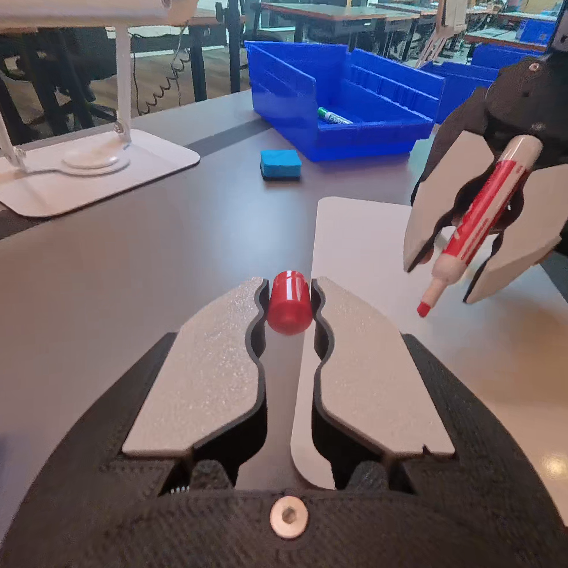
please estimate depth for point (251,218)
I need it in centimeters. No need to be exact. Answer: Around 35 centimeters.
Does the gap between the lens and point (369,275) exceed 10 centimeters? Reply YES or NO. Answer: YES.
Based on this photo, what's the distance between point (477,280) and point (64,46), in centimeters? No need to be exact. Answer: Around 162 centimeters.
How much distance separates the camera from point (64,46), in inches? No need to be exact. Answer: Around 48 inches.
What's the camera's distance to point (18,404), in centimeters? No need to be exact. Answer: Around 18 centimeters.
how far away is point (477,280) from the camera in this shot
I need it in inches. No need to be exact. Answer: Around 7 inches.
